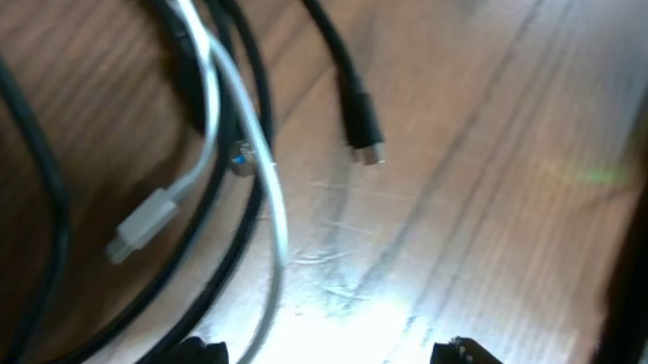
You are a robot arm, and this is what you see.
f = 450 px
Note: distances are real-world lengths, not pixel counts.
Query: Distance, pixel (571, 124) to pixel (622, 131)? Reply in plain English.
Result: Just about 0.046 meters.
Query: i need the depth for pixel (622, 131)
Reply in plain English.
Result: The camera is 0.247 meters from pixel (622, 131).
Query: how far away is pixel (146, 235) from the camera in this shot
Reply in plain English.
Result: About 0.134 meters.
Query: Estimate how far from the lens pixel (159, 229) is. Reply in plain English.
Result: Depth: 0.136 meters.
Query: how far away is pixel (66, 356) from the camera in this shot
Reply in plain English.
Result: Depth: 0.121 meters.
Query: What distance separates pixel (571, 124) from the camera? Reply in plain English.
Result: Pixel (571, 124) sits about 0.227 meters away.
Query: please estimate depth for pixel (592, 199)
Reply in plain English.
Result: I'd estimate 0.233 meters.
